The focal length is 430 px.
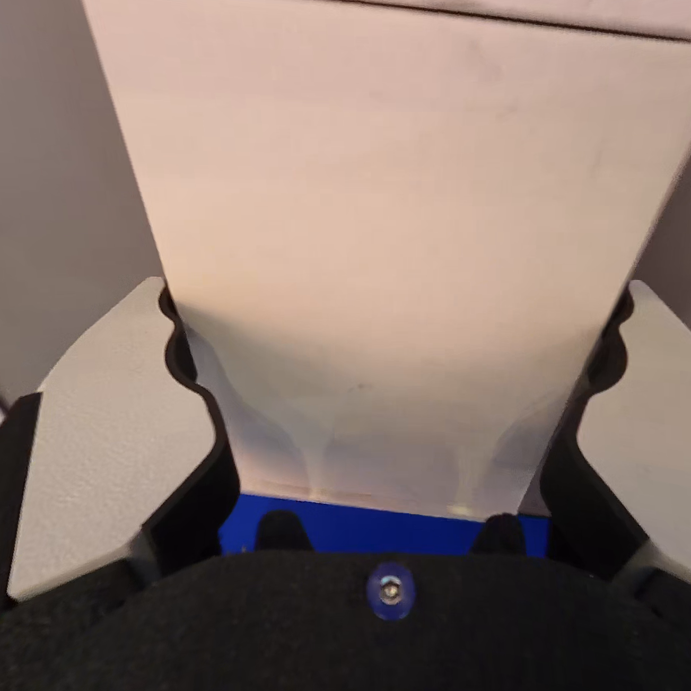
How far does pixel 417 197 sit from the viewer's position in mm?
79

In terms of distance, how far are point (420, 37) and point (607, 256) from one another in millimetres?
56

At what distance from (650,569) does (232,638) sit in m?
0.053

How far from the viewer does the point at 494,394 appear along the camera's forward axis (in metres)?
0.114

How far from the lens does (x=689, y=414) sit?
2.85 inches

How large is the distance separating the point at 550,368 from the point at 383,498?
8.1 centimetres

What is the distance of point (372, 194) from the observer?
8.1 centimetres

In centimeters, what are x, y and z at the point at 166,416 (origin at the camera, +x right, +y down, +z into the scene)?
(-3.1, 1.1, 8.1)

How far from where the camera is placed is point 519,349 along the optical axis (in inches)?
4.01

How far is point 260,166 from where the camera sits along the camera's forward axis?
0.268 feet

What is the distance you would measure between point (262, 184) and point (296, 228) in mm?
11

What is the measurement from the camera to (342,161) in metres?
0.078

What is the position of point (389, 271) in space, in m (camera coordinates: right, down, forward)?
(0.010, -0.017, 0.093)

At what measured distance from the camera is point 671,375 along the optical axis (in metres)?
0.079

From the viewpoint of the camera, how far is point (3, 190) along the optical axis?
0.167 meters

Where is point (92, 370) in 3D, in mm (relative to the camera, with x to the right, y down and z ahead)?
(-49, 4, 92)
